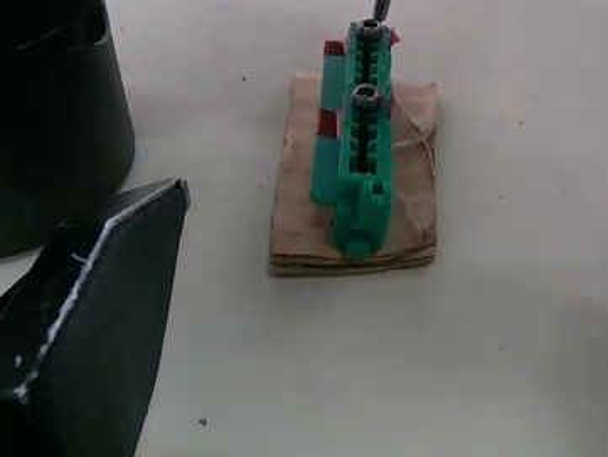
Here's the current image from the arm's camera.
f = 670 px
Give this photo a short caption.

Green plastic part on cardboard

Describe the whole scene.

A narrow green plastic part with metal fittings and bits of red sits on a small stack of brown cardboard. The cardboard rests on a pale, speckled surface. Dark gripper parts with a worn, whitish edge fill the left side of the view.

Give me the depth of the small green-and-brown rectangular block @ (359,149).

11.0 centimetres

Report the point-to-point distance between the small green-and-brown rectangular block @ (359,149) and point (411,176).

1.2 centimetres

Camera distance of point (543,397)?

9.6 centimetres

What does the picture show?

It shows a green plastic object with metal hardware lying on layered cardboard on a pale surface, with a black gripper at the left.

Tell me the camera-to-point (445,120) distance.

13.4 centimetres

